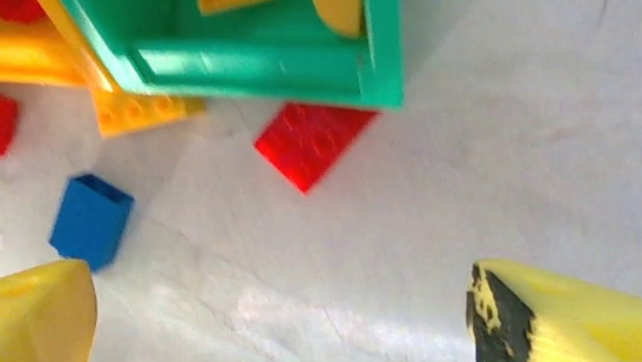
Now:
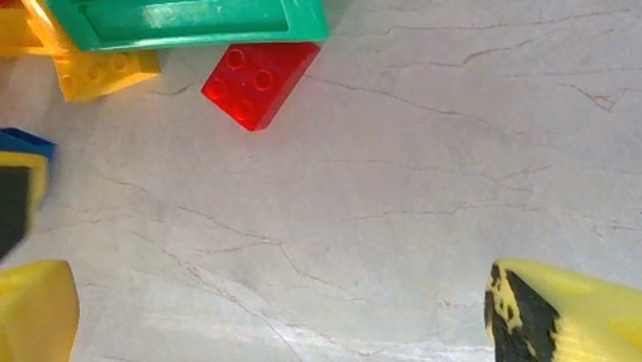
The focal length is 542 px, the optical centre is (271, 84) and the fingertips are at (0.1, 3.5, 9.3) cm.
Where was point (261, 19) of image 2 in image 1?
[330, 82]
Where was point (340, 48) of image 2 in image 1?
[409, 109]
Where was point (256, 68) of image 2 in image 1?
[317, 129]
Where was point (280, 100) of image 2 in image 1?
[338, 160]
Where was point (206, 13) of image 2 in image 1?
[268, 67]
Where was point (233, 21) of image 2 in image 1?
[297, 79]
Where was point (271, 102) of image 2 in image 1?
[329, 165]
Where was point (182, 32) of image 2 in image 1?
[238, 84]
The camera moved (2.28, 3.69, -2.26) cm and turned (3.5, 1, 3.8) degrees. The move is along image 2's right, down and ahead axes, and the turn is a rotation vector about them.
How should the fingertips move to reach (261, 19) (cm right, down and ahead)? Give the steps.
Same point in image 1: (330, 82)
Lens distortion: small
Without the rotation = (330, 82) rotated by (-3.5, -1, -3.8) degrees = (321, 111)
Parallax in y = 111 − 19 = 92 px
Pixels from centre = 111 − 84 = 27 px
Depth = (focal length × move down − pixels from centre × move ahead) / parallax = (542 × 3.69 − 27 × (-2.26)) / 92 = (1999.98 − (-61.02)) / 92 = 2061 / 92 = 22.4 cm
Right of the camera = (x − centre x) × depth / focal length = (261 − 271) × 22.4 / 542 = -0.4 cm
Down from the camera = (y − centre y) × depth / focal length = (19 − 84) × 22.4 / 542 = -2.7 cm
From the fingertips = (right, down, depth) − fingertips = (-0.4, -2.7, 22.4) − (0.1, 3.5, 9.3) = (-0.5, -6.2, 13.1) cm
Between the fingers? no
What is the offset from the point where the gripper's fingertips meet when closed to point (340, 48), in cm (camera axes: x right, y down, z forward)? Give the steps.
Same point in image 1: (409, 109)
Lens distortion: small
Without the rotation = (409, 109) rotated by (-3.5, -1, -3.8) degrees = (402, 133)
Parallax in y = 133 − 48 = 85 px
Pixels from centre = 133 − 84 = 49 px
Depth = (focal length × move down − pixels from centre × move ahead) / parallax = (542 × 3.69 − 49 × (-2.26)) / 85 = (1999.98 − (-110.74)) / 85 = 2110.72 / 85 = 24.8 cm
Right of the camera = (x − centre x) × depth / focal length = (340 − 271) × 24.8 / 542 = 3.2 cm
Down from the camera = (y − centre y) × depth / focal length = (48 − 84) × 24.8 / 542 = -1.6 cm
From the fingertips = (right, down, depth) − fingertips = (3.2, -1.6, 24.8) − (0.1, 3.5, 9.3) = (3.1, -5.1, 15.5) cm
Between the fingers? no
